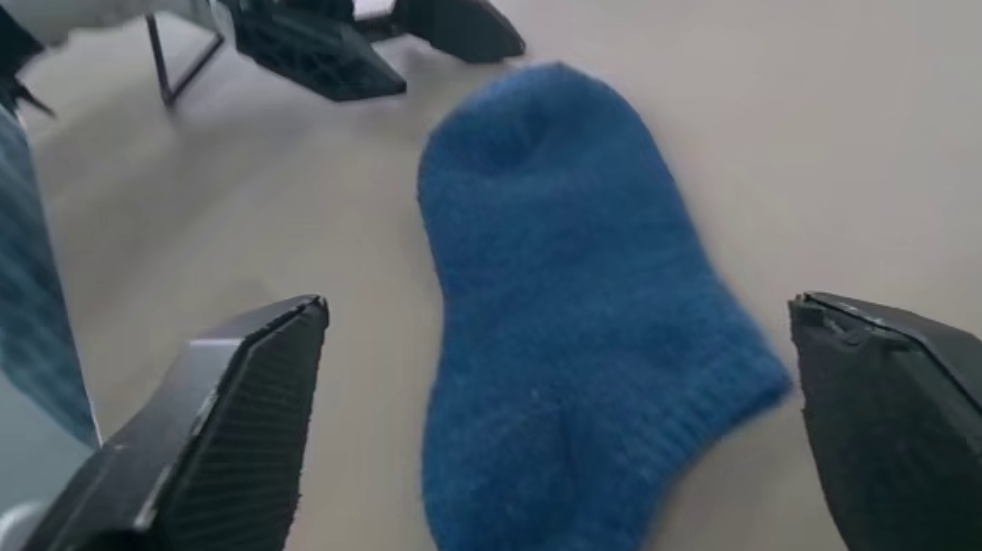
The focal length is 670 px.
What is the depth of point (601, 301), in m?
0.18
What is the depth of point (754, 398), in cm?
15.0
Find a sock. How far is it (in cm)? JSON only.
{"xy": [562, 349], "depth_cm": 17.8}
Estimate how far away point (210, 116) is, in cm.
36.5
